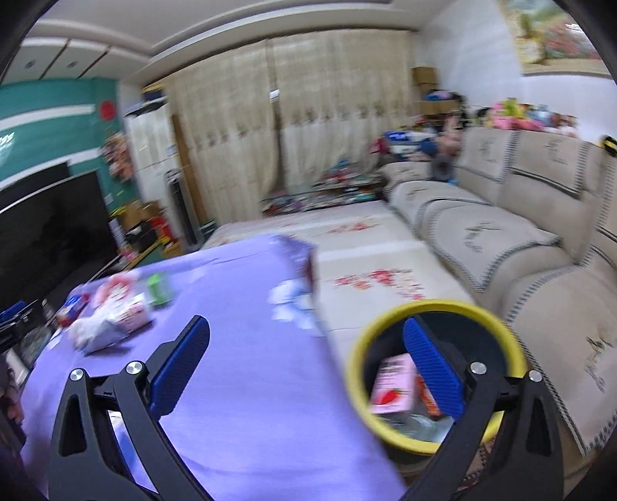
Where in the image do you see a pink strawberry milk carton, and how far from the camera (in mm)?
[393, 385], 269 mm

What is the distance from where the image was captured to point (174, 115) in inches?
89.13

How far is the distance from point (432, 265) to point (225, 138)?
2.54m

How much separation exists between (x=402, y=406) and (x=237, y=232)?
7.547 ft

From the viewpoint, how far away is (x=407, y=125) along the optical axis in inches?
92.17

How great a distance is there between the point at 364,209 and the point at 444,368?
226.7 cm

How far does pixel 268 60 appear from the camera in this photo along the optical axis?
6.687ft

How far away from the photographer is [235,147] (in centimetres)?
252.3

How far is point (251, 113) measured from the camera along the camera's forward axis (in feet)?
7.71

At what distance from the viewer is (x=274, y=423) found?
0.16 meters

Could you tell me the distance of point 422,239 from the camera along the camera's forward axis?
1.41 meters

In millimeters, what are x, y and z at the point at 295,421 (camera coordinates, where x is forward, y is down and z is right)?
(164, 144, -10)

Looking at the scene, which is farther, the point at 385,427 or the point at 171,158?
the point at 171,158

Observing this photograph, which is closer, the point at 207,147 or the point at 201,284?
the point at 201,284

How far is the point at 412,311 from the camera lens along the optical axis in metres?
0.32

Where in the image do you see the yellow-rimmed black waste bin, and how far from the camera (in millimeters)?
[436,308], 313 millimeters

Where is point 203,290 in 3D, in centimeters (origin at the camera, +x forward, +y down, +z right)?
(37.0, 6.4, -17.4)

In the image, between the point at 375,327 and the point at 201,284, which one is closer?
the point at 375,327

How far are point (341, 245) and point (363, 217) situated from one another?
1.811 feet
